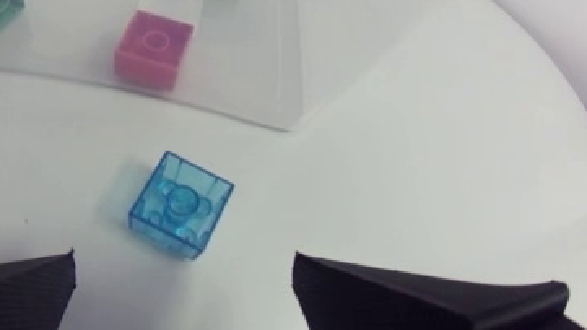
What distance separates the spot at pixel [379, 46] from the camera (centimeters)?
14cm.
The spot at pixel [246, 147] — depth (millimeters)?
186mm.
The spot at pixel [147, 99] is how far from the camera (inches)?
7in.
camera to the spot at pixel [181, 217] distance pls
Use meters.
0.14m.
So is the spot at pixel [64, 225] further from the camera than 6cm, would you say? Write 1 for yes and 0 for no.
1
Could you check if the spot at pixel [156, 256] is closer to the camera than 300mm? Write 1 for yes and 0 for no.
1
